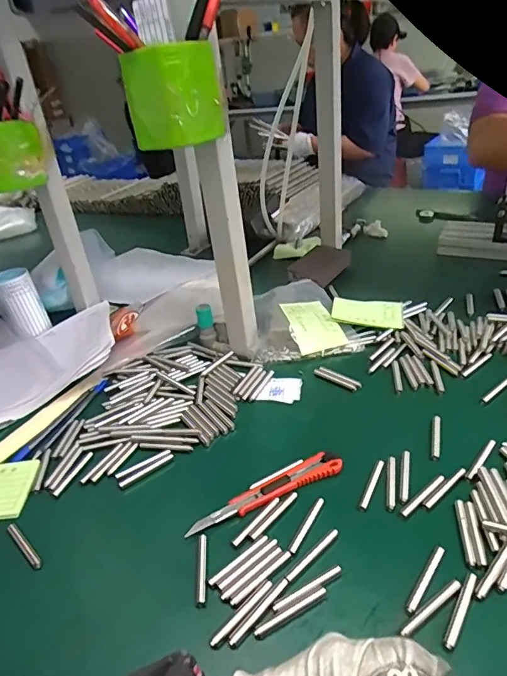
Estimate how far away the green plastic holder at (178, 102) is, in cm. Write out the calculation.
Edges: (164, 43), (182, 148)
Physical span parallel to the image plane ≈ 10.0 cm
Apparent span = √((182 - 164)² + (148 - 43)²) = 107 px
Focal length ≈ 470 px
Distance from the camera = focal length · physical span / apparent span = 470 · 10.0 / 107 = 43.9 cm
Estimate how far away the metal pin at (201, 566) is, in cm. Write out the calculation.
Edges: (202, 533), (200, 606)
Physical span parallel to the image plane ≈ 5.8 cm
Apparent span = √((202 - 200)² + (606 - 533)²) = 73 px
Distance from the camera = focal length · physical span / apparent span = 470 · 5.8 / 73 = 37.3 cm
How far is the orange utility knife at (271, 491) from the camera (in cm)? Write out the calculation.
Edges: (189, 529), (342, 459)
Physical span parallel to the image plane ≈ 15.3 cm
Apparent span = √((342 - 189)² + (529 - 459)²) = 168 px
Distance from the camera = focal length · physical span / apparent span = 470 · 15.3 / 168 = 42.8 cm
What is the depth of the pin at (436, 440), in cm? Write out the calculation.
Edges: (436, 415), (435, 460)
Physical span parallel to the image plane ≈ 4.4 cm
Apparent span = √((436 - 435)² + (460 - 415)²) = 45 px
Distance from the camera = focal length · physical span / apparent span = 470 · 4.4 / 45 = 46.0 cm
